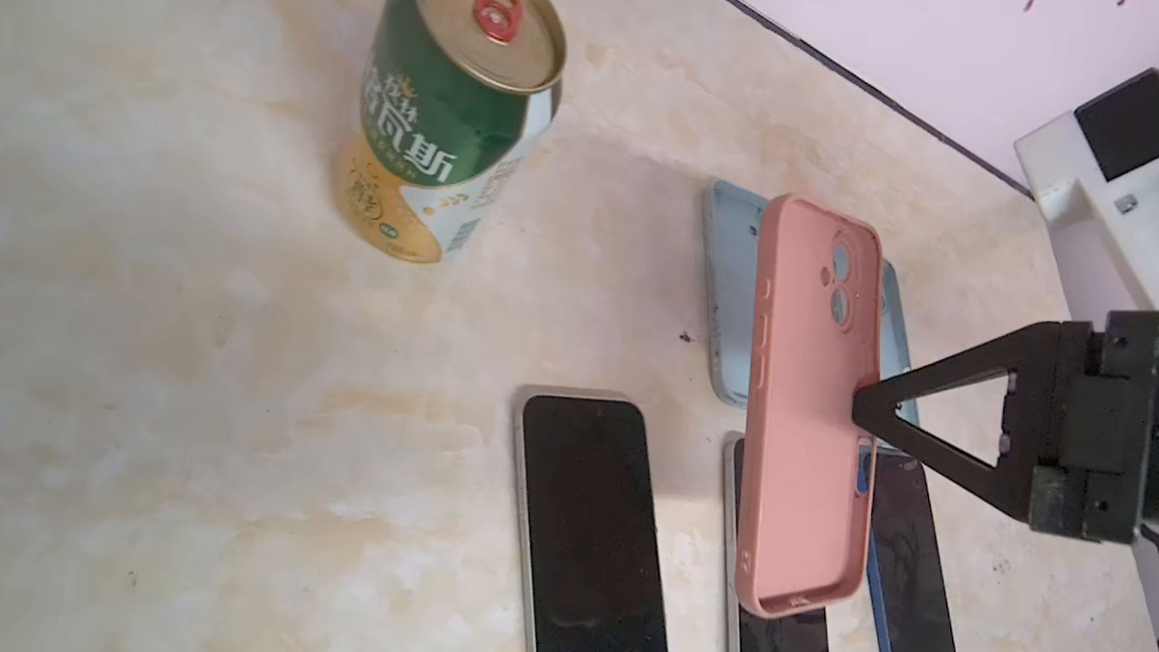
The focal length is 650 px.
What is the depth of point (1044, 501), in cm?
20.5
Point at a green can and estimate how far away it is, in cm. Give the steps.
Position in the image: (463, 76)
Opposite edges: (364, 80), (543, 130)
Apparent size = sqrt((543 - 364)^2 + (130 - 80)^2) = 186 px
Physical size: about 6.4 cm
Distance = focal length * physical size / apparent size = 650 * 6.4 / 186 = 22.4 cm
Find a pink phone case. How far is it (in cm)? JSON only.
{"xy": [804, 518], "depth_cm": 26.4}
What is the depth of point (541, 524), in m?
0.297
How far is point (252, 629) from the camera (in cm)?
23.0
